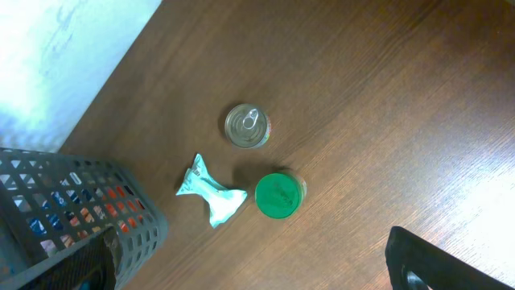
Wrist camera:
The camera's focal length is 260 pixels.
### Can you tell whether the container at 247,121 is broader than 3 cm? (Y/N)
Y

